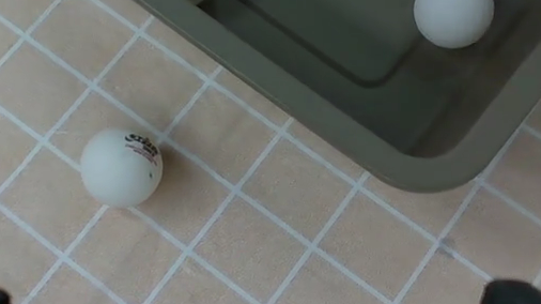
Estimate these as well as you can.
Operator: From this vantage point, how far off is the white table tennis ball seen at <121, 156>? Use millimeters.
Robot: 460 mm
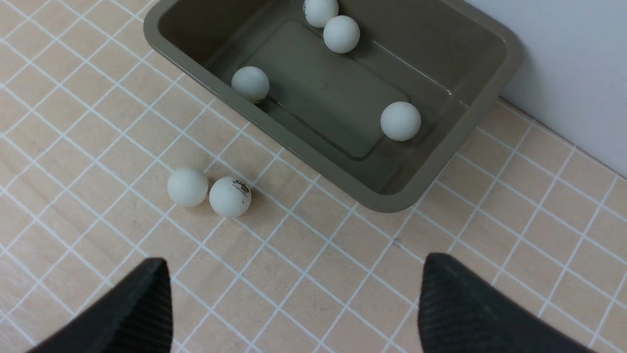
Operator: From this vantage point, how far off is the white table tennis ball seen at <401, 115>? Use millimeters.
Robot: 513 mm
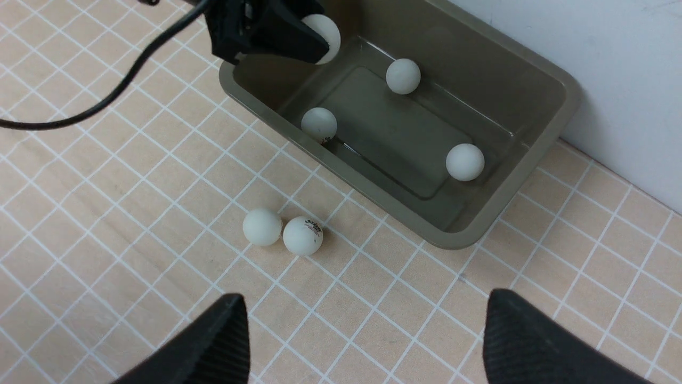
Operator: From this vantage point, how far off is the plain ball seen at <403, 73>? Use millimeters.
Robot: 551 mm
